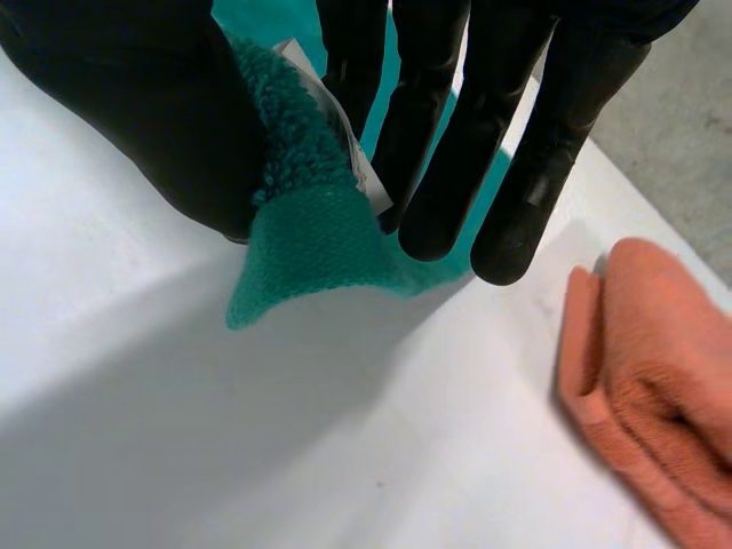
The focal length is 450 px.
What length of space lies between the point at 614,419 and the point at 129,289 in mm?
239

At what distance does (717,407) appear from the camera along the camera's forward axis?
0.681 ft

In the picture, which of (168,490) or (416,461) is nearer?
(168,490)

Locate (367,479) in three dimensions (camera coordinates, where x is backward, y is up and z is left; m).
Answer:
(-0.181, -0.084, -0.002)

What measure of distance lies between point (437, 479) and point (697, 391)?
13.0 cm

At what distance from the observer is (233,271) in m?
0.199

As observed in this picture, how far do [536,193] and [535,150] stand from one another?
0.012 meters

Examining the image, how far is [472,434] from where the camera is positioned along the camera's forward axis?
221mm

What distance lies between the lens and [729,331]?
12.72 inches

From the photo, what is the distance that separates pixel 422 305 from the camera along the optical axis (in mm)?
250

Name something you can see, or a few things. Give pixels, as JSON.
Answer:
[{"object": "white label", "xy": [344, 137]}]

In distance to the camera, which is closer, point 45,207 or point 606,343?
point 45,207

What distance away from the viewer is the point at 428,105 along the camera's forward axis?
0.435 feet

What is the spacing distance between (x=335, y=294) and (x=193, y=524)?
4.47 inches

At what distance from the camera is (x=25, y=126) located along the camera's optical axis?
184 mm

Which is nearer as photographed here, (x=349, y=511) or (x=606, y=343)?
(x=349, y=511)

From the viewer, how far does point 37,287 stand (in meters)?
0.155

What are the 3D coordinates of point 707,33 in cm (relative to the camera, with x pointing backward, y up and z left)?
(-49.4, 26.2, -38.1)
